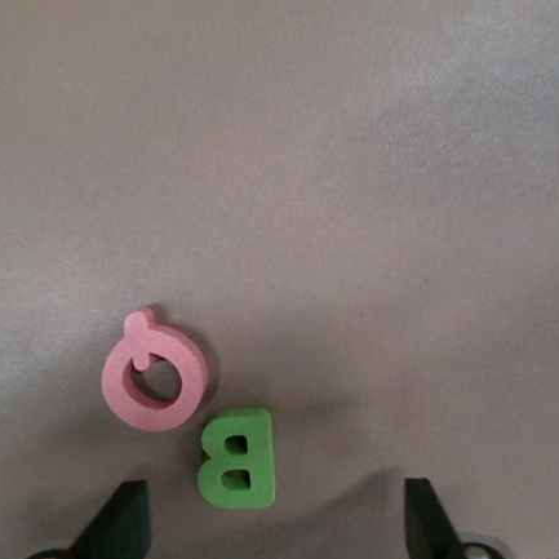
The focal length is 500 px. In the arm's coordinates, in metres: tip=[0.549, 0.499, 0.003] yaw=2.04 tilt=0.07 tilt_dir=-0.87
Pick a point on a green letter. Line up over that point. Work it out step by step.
Green letter: pixel (235, 478)
Spot straight below the gripper: (276, 493)
Offset right in the picture ~ -0.013 m
Offset up in the picture ~ 0.005 m
Picture right, in the arm's axes = (cos(yaw), sin(yaw)) = (cos(2.04), sin(2.04)) = (-0.452, 0.892)
Picture up, in the arm's axes = (-sin(yaw), cos(yaw)) = (-0.892, -0.452)
Move = offset right * picture right + offset up * picture up = -0.013 * (-0.452, 0.892) + 0.005 * (-0.892, -0.452) = (0.001, -0.014) m
Target = tip + move = (0.549, 0.499) + (0.001, -0.014) = (0.550, 0.485) m
Distance to move = sqrt(0.001**2 + (-0.014)**2) = 0.014 m
Lined up already (within 0.02 m)? 0.014 < 0.02, so yes
